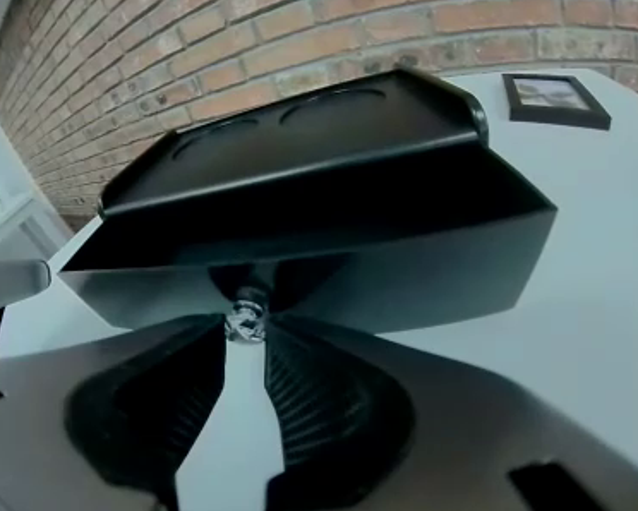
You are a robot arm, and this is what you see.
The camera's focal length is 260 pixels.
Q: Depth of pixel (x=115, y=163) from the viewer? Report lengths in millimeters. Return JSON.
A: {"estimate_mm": 681}
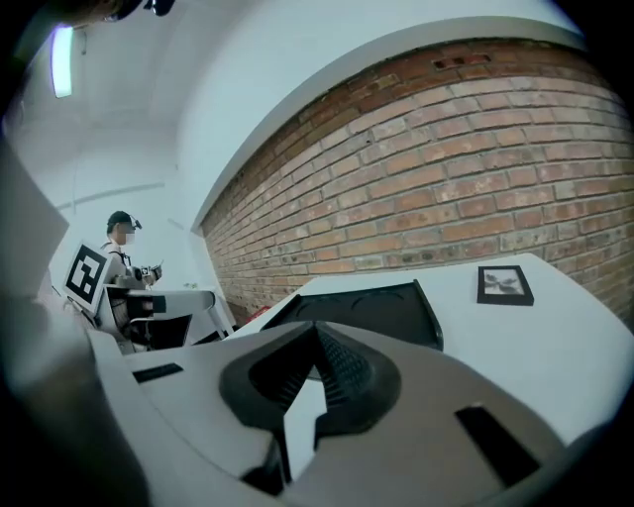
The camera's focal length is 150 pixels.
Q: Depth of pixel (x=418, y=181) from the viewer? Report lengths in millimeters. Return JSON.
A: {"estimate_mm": 362}
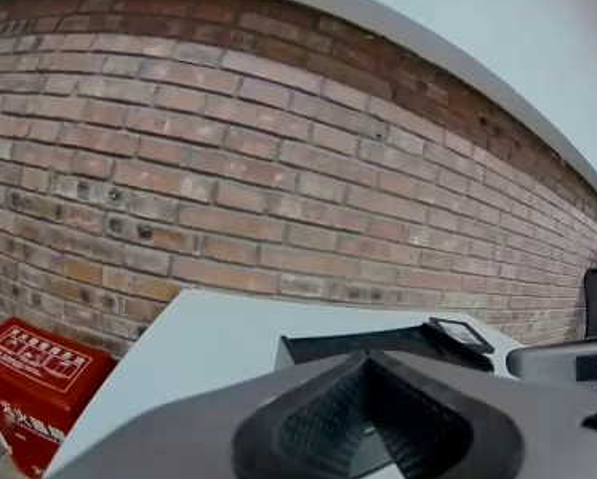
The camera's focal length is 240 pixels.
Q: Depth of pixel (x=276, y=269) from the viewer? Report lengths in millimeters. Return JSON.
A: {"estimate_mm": 556}
